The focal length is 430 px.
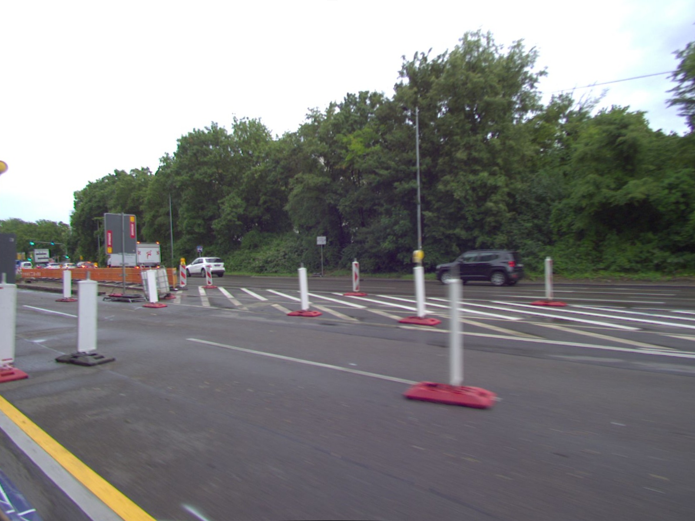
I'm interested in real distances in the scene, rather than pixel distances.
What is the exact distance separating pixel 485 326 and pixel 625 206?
17113mm

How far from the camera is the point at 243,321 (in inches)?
436

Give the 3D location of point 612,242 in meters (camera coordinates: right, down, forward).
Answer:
(12.90, -0.85, 21.53)

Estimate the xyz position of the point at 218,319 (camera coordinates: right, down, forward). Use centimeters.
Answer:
(-351, 155, 1163)

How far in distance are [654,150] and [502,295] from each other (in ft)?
44.8

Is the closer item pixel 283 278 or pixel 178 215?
pixel 283 278

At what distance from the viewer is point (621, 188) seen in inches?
867

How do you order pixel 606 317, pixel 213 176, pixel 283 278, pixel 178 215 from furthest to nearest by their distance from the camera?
pixel 178 215 → pixel 213 176 → pixel 283 278 → pixel 606 317

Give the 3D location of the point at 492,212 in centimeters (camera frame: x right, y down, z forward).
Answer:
(801, -261, 2421)

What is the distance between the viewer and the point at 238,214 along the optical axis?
42778 millimetres

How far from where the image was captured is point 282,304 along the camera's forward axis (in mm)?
14594

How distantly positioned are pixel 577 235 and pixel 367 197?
13.5 m

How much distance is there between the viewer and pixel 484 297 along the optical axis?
15.1m

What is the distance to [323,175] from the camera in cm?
3962

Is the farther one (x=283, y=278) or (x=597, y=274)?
(x=283, y=278)

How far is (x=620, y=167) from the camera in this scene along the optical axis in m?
21.8

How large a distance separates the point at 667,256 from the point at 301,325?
18132 millimetres

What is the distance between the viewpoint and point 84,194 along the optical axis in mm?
77239

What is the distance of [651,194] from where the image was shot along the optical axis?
2084 centimetres

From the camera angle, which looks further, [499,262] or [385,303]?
[499,262]

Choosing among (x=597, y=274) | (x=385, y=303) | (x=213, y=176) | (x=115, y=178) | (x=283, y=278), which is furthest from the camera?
(x=115, y=178)

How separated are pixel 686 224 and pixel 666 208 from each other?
1336mm

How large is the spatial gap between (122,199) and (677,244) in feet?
220
